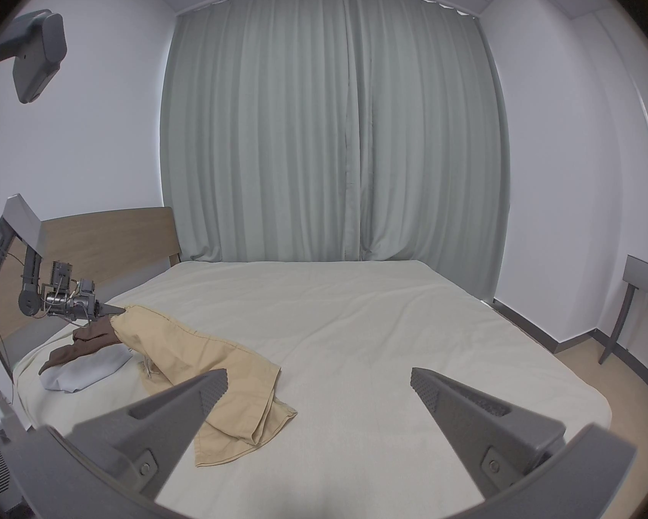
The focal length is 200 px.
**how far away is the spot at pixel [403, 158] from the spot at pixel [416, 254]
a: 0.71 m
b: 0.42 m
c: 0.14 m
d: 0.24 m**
a

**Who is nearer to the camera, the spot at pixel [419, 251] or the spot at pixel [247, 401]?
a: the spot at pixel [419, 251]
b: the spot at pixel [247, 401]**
b

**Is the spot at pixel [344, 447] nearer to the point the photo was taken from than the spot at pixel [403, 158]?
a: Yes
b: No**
a

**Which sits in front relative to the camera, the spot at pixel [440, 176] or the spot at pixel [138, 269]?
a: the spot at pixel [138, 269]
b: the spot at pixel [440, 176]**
a

